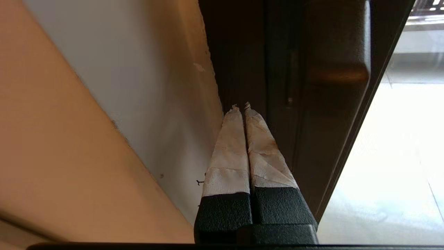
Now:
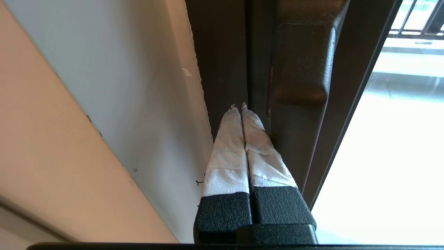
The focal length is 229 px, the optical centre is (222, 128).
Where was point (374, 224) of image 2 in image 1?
[419, 223]
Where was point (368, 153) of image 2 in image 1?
[410, 148]
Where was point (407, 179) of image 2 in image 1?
out of view
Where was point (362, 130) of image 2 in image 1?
[402, 123]
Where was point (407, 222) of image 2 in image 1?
out of view
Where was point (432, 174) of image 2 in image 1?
out of view
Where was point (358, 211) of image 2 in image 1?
[399, 210]
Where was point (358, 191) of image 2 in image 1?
[399, 188]
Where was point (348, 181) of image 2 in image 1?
[387, 177]
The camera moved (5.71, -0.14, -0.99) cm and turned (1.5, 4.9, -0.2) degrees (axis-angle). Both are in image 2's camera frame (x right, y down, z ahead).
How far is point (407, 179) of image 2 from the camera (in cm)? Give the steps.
In image 1: out of view, so can't triangulate
Depth by eye ≈ 114.7 cm
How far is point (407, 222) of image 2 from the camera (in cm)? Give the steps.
In image 1: out of view, so can't triangulate
Depth by eye ≈ 101.7 cm
